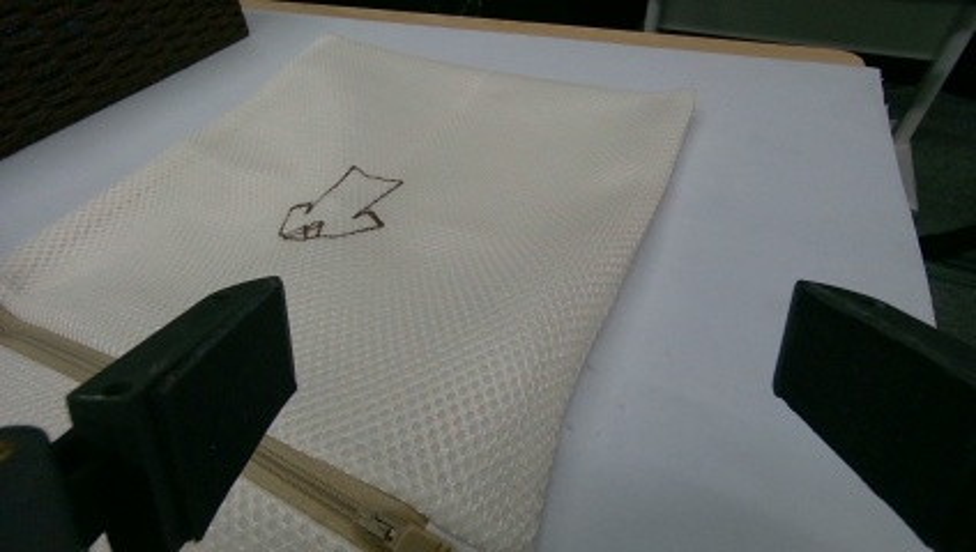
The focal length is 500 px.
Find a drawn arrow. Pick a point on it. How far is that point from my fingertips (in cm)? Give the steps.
Where the fingertips would meet: pixel (526, 305), depth ≈ 11.2 cm
Drawn arrow: pixel (344, 208), depth ≈ 27.2 cm
Forward = object depth - fingertip depth = 27.2 - 11.2 = 16.0 cm
Right of the fingertips ≈ -8.6 cm
Down from the fingertips ≈ -4.3 cm
Distance = √(forward² + right² + down²) = √(16.0² + (-8.6)² + (-4.3)²) = 18.7 cm
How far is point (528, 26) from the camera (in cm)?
46.6
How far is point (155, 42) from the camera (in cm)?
40.8
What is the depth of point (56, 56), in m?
0.353
